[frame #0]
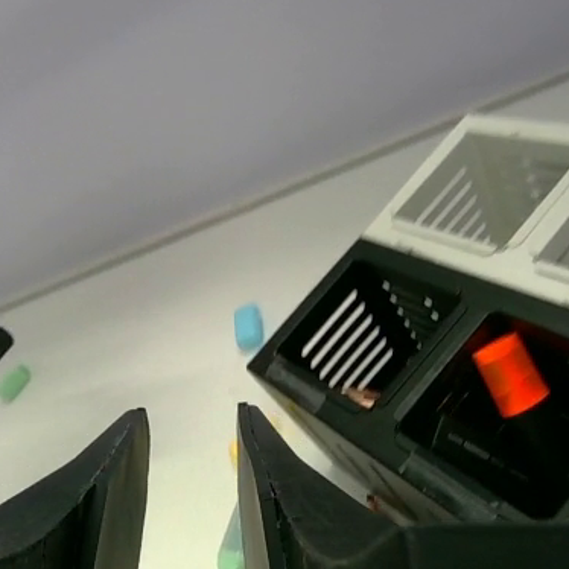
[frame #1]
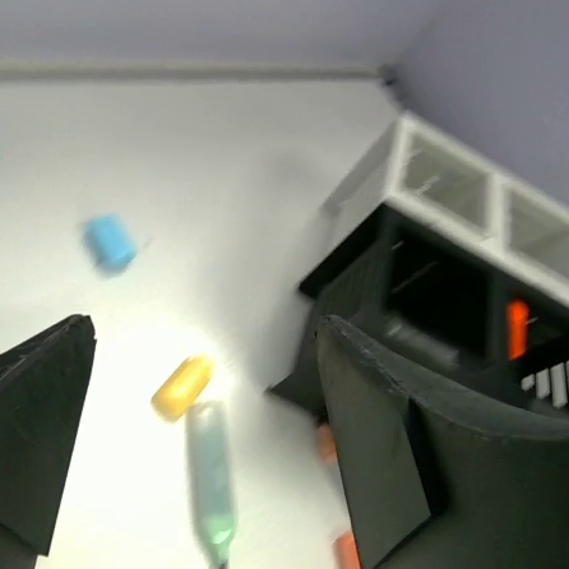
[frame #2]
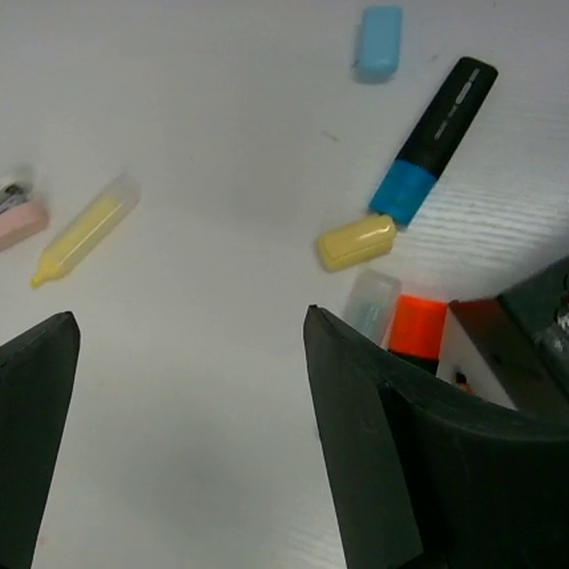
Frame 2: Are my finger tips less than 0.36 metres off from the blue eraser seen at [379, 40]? Yes.
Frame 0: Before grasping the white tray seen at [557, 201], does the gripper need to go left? No.
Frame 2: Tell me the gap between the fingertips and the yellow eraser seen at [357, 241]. About 0.181 metres straight-line.
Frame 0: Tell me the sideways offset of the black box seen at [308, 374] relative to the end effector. Roughly 0.056 metres right for the black box seen at [308, 374].
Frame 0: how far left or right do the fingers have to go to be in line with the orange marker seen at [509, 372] Approximately 0.139 metres right.
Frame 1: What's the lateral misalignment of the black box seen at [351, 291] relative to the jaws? 0.090 metres right, more or less.
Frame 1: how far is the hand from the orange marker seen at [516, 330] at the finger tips Around 0.271 metres to the orange marker seen at [516, 330].
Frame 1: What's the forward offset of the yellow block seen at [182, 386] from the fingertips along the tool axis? Something like 0.070 metres.
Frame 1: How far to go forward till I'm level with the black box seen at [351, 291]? 0.110 metres ahead.
